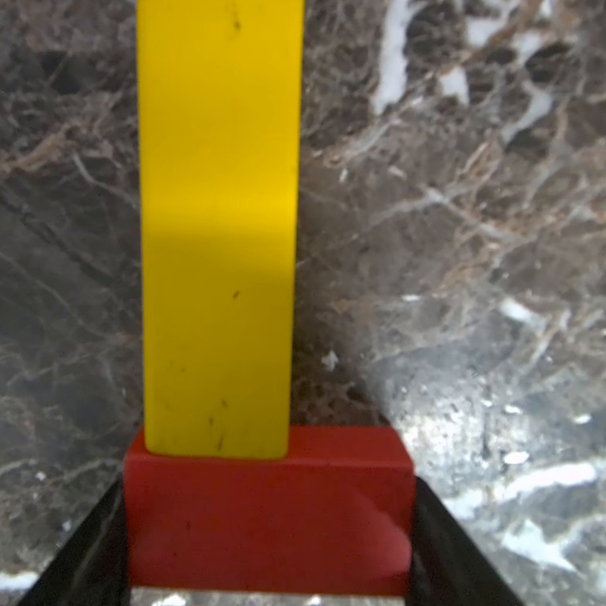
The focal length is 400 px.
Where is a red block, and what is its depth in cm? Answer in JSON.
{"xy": [296, 524], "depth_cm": 8.1}
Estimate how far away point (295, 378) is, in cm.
9.3
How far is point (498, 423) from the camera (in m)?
0.092
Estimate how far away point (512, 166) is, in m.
0.085
